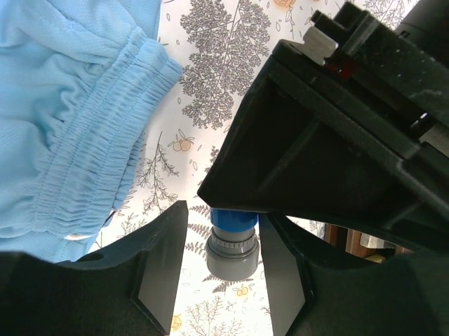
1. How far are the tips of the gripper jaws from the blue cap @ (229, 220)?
0.9 cm.
